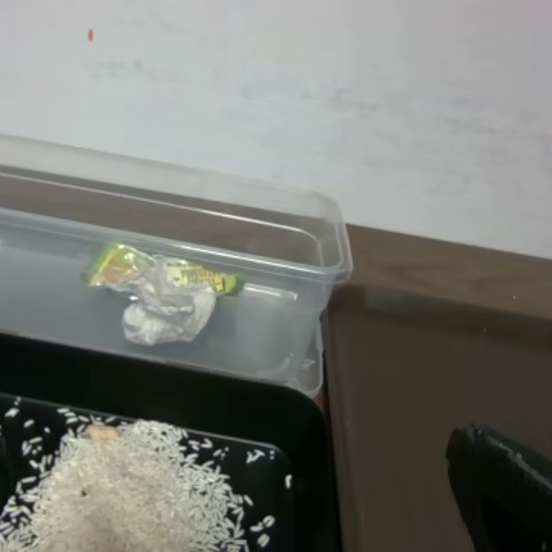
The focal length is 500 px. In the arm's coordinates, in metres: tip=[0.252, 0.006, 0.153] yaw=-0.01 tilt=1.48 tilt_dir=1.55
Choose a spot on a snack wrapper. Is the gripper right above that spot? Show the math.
Snack wrapper: pixel (174, 272)
Going straight down, the gripper lands: below the image
Error right in the image ≈ -0.019 m
Error up in the image ≈ 0.199 m
Image right, in the arm's axes = (cos(yaw), sin(yaw)) = (cos(-0.01), sin(-0.01)) = (1.000, -0.010)
Image up, in the arm's axes = (-sin(yaw), cos(yaw)) = (0.010, 1.000)
Move = error right * image right + error up * image up = -0.019 * (1.000, -0.010) + 0.199 * (0.010, 1.000) = (-0.017, 0.199) m
Target = tip + move = (0.252, 0.006) + (-0.017, 0.199) = (0.235, 0.205) m
Length of the move = sqrt((-0.017)^2 + 0.199^2) = 0.200 m
Lined up (within 0.02 m)? 0.200 >= 0.02, so no
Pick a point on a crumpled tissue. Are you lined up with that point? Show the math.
Crumpled tissue: pixel (161, 319)
Going straight down, the gripper lands: below the image
Error right in the image ≈ -0.023 m
Error up in the image ≈ 0.208 m
Image right, in the arm's axes = (cos(yaw), sin(yaw)) = (cos(-0.01), sin(-0.01)) = (1.000, -0.010)
Image up, in the arm's axes = (-sin(yaw), cos(yaw)) = (0.010, 1.000)
Move = error right * image right + error up * image up = -0.023 * (1.000, -0.010) + 0.208 * (0.010, 1.000) = (-0.021, 0.208) m
Target = tip + move = (0.252, 0.006) + (-0.021, 0.208) = (0.231, 0.214) m
Length of the move = sqrt((-0.021)^2 + 0.208^2) = 0.209 m
Lined up (within 0.02 m)? 0.209 >= 0.02, so no
